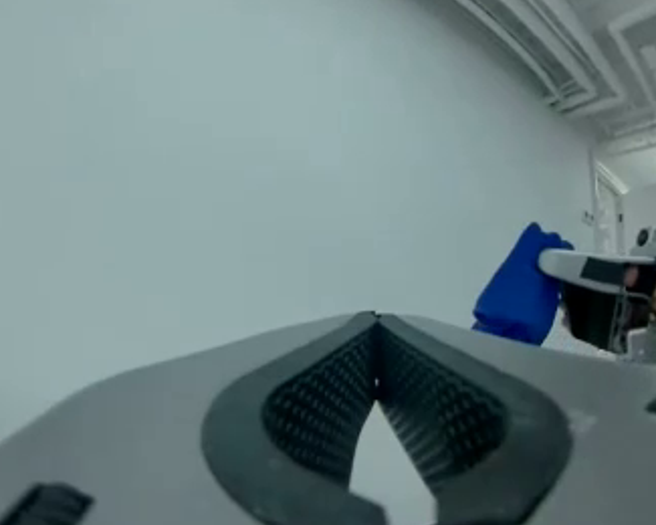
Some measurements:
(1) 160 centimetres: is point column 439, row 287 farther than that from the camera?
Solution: no
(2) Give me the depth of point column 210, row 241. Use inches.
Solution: 33.3 inches
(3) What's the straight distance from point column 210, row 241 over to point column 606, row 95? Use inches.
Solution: 100.6 inches
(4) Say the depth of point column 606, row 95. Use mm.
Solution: 1386 millimetres
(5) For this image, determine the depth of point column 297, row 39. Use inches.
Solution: 35.1 inches
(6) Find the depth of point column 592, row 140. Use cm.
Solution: 199.6 centimetres
